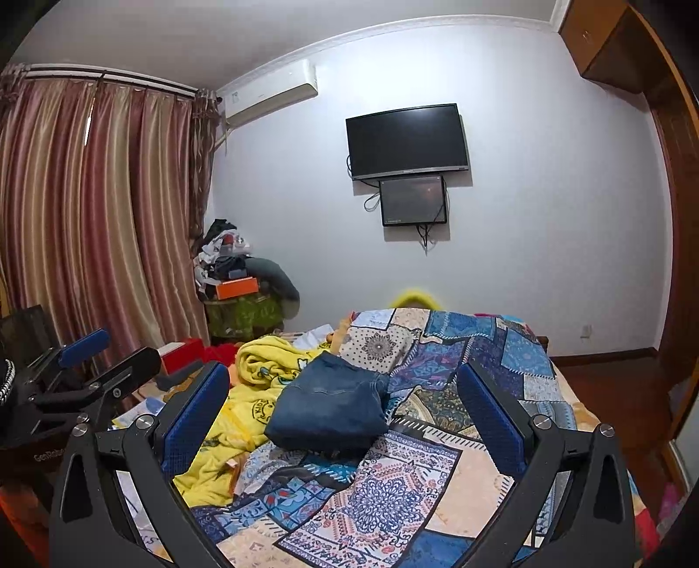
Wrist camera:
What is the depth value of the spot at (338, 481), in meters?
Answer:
0.401 m.
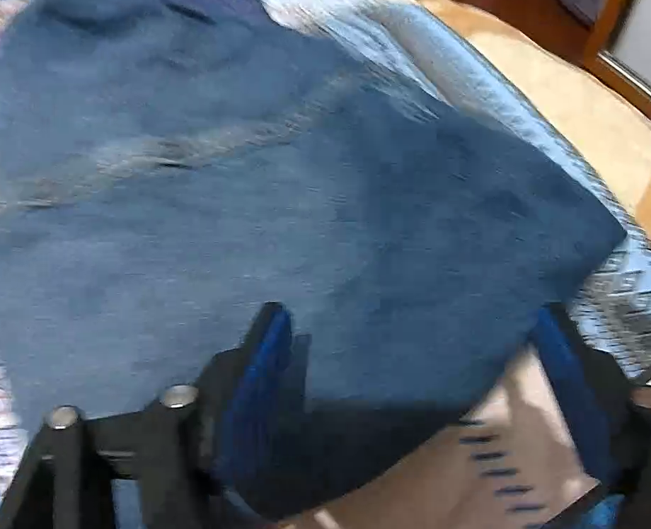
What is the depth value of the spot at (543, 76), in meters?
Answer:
0.296 m.
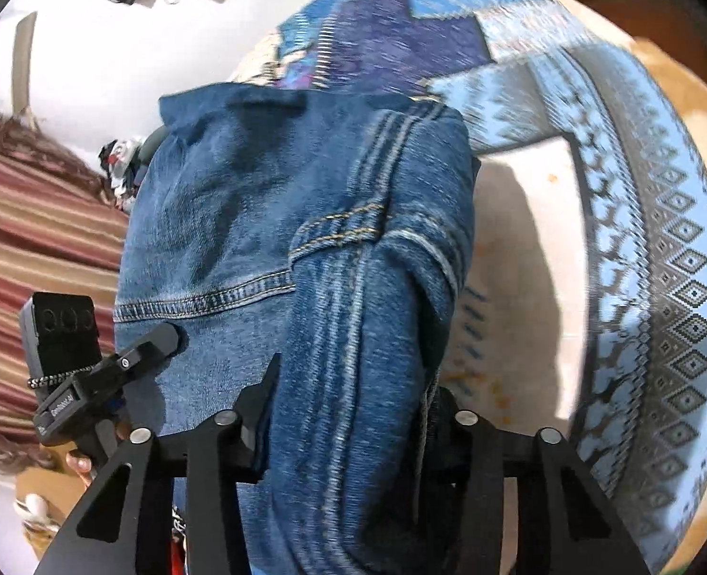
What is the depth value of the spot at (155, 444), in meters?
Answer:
0.058 m.
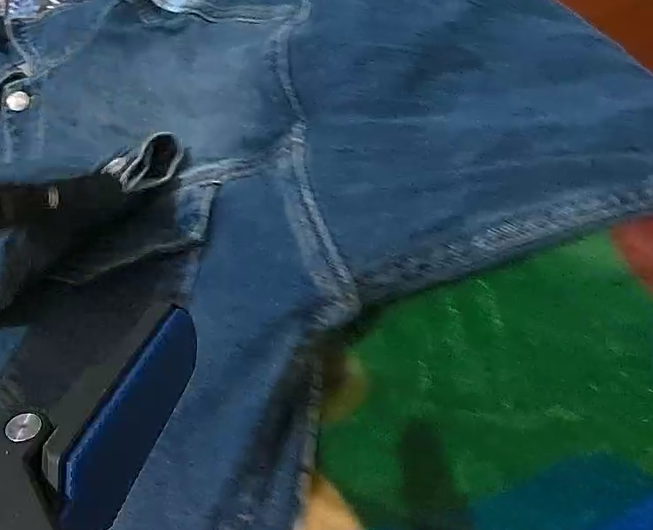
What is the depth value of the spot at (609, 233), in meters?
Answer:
0.187 m.
